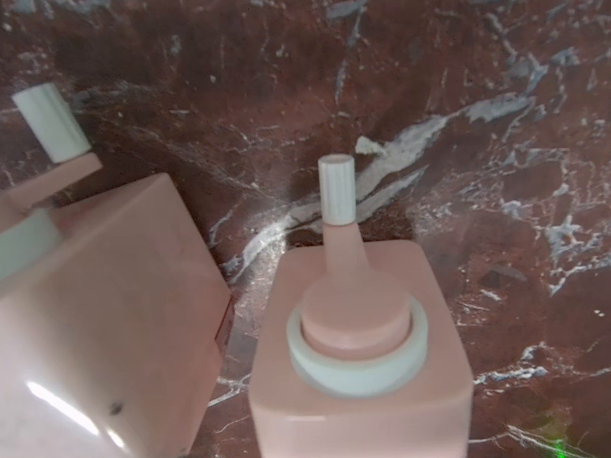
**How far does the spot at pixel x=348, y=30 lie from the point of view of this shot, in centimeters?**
about 12.2 cm

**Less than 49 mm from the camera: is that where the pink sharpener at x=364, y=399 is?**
no

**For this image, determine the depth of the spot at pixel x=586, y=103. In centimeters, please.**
about 12.4 cm

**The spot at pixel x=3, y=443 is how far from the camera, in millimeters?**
about 88 mm

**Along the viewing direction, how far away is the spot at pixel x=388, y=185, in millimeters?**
about 140 mm

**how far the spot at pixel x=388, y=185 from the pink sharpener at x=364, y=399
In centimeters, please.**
about 7.9 cm

